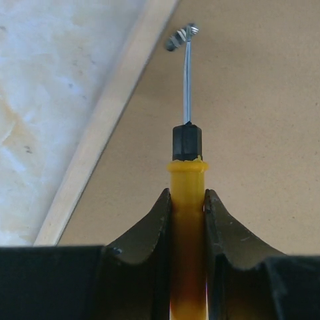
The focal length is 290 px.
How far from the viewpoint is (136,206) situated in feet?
0.76

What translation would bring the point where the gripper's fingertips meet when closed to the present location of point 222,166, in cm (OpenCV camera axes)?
(2.9, -1.4, 5.6)

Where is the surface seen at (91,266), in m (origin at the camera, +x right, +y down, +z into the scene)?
(-0.009, 0.015, 0.040)

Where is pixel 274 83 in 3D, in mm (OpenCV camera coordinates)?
(72, -48, 175)

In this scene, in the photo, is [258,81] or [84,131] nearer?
[258,81]

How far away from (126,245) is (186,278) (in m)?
0.05

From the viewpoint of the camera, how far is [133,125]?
20.4 cm

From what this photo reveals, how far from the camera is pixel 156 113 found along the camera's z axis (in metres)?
0.20

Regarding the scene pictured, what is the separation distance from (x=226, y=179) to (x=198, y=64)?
0.08 meters

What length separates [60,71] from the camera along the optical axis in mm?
206

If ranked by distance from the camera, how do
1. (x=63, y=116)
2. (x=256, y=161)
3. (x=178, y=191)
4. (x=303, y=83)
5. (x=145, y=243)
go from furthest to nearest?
1. (x=63, y=116)
2. (x=256, y=161)
3. (x=303, y=83)
4. (x=178, y=191)
5. (x=145, y=243)

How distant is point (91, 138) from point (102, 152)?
0.02m

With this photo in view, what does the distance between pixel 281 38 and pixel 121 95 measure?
0.339 ft

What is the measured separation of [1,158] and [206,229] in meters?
0.20

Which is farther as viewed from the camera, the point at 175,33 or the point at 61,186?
the point at 61,186

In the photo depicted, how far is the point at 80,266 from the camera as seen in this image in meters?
0.04

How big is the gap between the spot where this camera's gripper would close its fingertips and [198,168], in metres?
0.03

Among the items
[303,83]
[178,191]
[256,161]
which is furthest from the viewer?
[256,161]

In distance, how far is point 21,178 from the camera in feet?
0.82

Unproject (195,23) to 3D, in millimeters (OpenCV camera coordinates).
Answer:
(21, -81, 169)

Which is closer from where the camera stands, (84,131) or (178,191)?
(178,191)

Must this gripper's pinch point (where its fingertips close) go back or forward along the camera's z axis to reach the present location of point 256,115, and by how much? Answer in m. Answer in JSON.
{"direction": "forward", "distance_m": 0.036}

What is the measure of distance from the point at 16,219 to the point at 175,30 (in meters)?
0.21

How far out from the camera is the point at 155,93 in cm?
19.1

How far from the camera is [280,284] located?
39 mm

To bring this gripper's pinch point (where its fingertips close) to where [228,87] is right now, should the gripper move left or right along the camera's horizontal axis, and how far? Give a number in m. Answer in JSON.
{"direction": "right", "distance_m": 0.028}

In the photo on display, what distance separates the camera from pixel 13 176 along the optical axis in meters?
0.25
